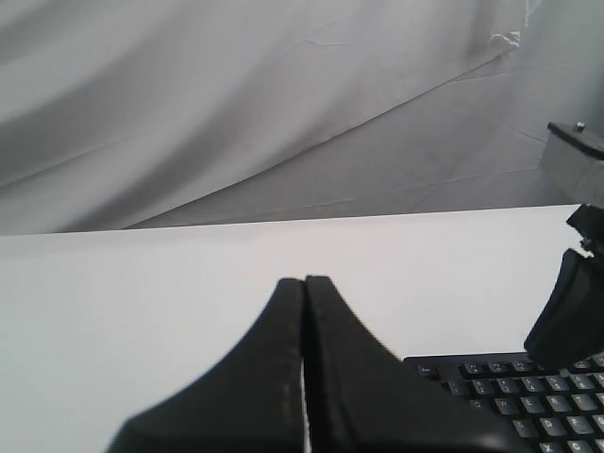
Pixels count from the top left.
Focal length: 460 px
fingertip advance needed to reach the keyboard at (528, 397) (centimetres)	9.6
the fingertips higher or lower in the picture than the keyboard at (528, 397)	higher
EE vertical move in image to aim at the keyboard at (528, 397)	down
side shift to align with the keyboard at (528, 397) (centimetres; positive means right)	11.9
